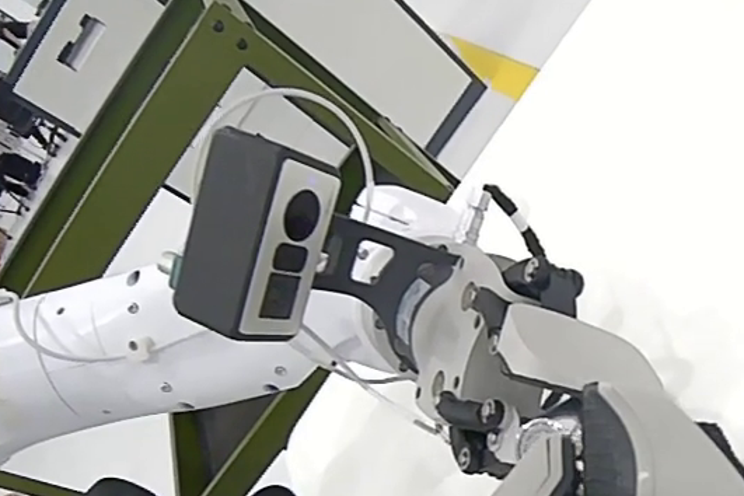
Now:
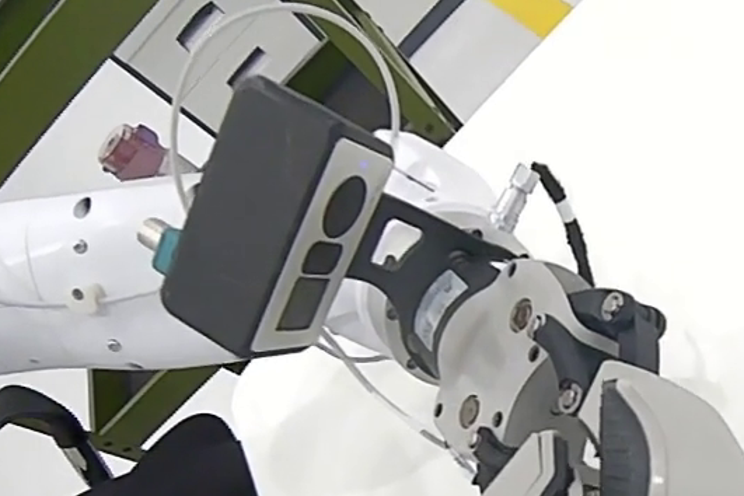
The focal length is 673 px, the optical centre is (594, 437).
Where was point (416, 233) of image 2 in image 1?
[388, 251]
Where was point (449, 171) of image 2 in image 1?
[425, 209]
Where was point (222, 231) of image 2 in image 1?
[210, 250]
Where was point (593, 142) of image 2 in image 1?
[563, 177]
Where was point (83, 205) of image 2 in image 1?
[133, 276]
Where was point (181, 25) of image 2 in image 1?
hidden
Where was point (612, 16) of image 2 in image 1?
[571, 70]
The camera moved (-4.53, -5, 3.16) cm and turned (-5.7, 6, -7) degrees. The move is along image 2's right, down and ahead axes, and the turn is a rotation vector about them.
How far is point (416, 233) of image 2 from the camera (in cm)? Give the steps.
Same point in image 1: (388, 251)
Lens distortion: small
With the camera's turn undone = (388, 251) rotated by (5.7, -6, 7) degrees = (330, 138)
Disparity in y = 138 - 233 = -95 px
Pixels from centre = 138 - 437 = -299 px
Depth = (focal length * move down - pixels from centre * move ahead) / disparity = (673 * (-5) - (-299) * 3.16) / (-95) = (-3365 - (-944.84)) / (-95) = -2420.16 / (-95) = 25.5 cm
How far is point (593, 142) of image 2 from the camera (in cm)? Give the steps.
Same point in image 1: (563, 177)
Lens distortion: small
With the camera's turn undone = (563, 177) rotated by (5.7, -6, 7) degrees = (527, 88)
Disparity in x = 527 - 593 = -66 px
Pixels from centre = 527 - 594 = -67 px
Depth = (focal length * move right - pixels from centre * move ahead) / disparity = (673 * (-4.53) - (-67) * 3.16) / (-66) = (-3048.69 - (-211.72)) / (-66) = -2836.97 / (-66) = 43.0 cm
